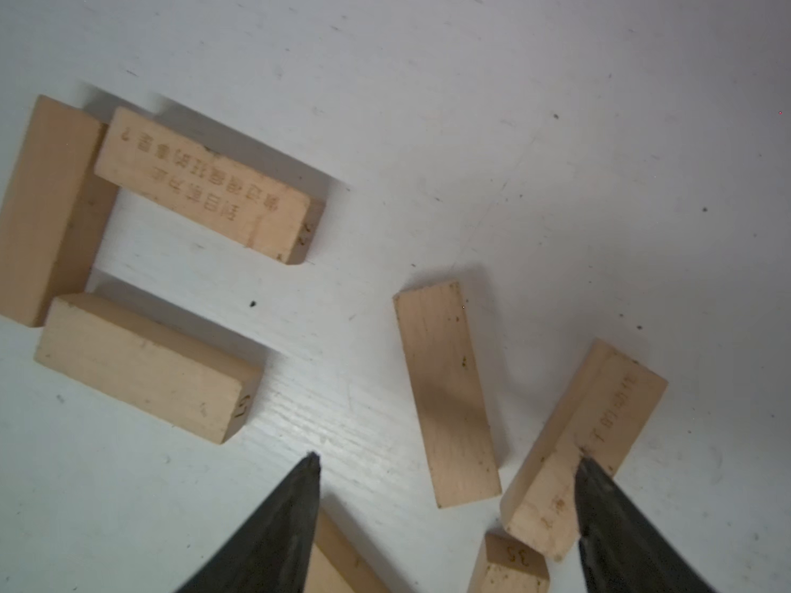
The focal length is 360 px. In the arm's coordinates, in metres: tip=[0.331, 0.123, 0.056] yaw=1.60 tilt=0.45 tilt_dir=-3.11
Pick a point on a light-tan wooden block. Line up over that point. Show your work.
Light-tan wooden block: pixel (109, 348)
Spot straight below the gripper: (443, 421)
Error right in the picture ≈ -0.119 m
Error up in the picture ≈ 0.025 m
Picture right, in the arm's axes = (cos(yaw), sin(yaw)) = (cos(1.60), sin(1.60)) = (-0.029, 1.000)
Picture up, in the arm's axes = (-sin(yaw), cos(yaw)) = (-1.000, -0.029)
Move = error right × picture right + error up × picture up = -0.119 × (-0.029, 1.000) + 0.025 × (-1.000, -0.029) = (-0.022, -0.120) m
Target = tip + move = (0.331, 0.123) + (-0.022, -0.120) = (0.309, 0.003) m
Length of the move = √((-0.022)² + (-0.120)²) = 0.122 m
Lined up before moving (within 0.02 m)? 0.122 ≥ 0.02, so no
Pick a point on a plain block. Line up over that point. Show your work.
Plain block: pixel (608, 402)
Spot straight below the gripper: (443, 421)
Error right in the picture ≈ 0.057 m
Error up in the picture ≈ 0.009 m
Picture right, in the arm's axes = (cos(yaw), sin(yaw)) = (cos(1.60), sin(1.60)) = (-0.029, 1.000)
Picture up, in the arm's axes = (-sin(yaw), cos(yaw)) = (-1.000, -0.029)
Move = error right × picture right + error up × picture up = 0.057 × (-0.029, 1.000) + 0.009 × (-1.000, -0.029) = (-0.011, 0.057) m
Target = tip + move = (0.331, 0.123) + (-0.011, 0.057) = (0.320, 0.180) m
Length of the move = √((-0.011)² + 0.057²) = 0.058 m
Lined up before moving (within 0.02 m)? 0.058 ≥ 0.02, so no
